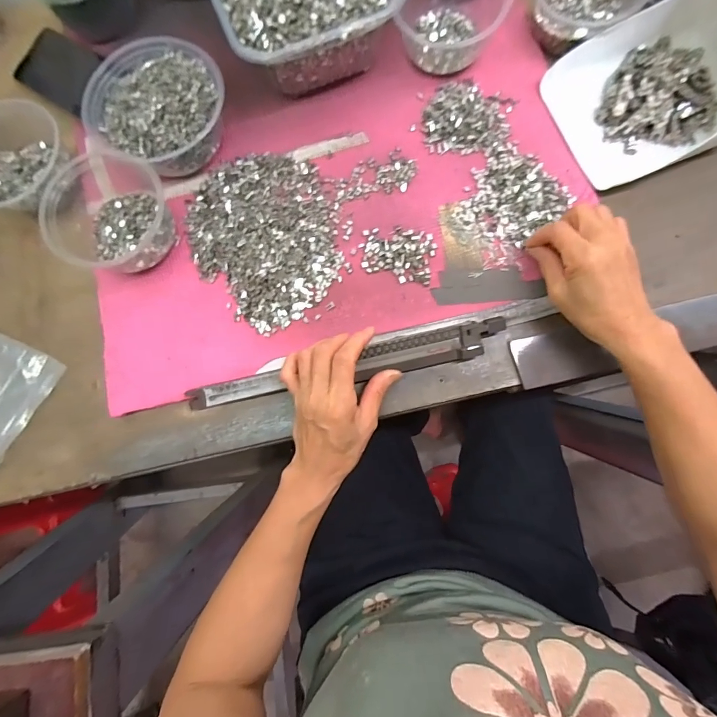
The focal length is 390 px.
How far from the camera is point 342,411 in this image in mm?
328

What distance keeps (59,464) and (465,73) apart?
585mm

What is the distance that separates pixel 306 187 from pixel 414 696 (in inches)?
16.98

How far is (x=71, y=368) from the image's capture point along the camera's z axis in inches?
16.05

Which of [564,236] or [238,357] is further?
[238,357]

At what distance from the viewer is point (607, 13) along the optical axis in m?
0.416

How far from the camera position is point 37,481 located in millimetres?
386

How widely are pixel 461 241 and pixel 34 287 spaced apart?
45.8 cm

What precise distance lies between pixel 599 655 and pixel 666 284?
1.091 ft

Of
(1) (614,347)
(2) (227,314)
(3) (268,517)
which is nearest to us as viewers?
(1) (614,347)

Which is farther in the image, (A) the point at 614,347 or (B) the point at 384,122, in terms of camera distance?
(B) the point at 384,122

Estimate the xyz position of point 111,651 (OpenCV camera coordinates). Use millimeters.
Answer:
(-276, 327, 438)

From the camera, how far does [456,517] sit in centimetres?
55.9

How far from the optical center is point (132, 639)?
499 millimetres

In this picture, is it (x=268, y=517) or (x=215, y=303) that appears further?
(x=215, y=303)

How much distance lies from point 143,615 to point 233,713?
29.2 centimetres

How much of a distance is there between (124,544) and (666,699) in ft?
3.715

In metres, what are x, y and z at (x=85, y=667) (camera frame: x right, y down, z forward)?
(-0.280, 0.316, 0.401)

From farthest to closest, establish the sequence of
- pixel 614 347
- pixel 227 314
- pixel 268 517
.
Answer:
pixel 227 314 > pixel 268 517 > pixel 614 347

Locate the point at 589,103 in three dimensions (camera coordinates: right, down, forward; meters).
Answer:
(0.244, -0.269, 0.412)

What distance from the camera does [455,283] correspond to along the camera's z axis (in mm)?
392

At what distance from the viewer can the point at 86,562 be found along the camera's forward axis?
78.0cm

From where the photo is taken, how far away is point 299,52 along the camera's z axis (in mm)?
372
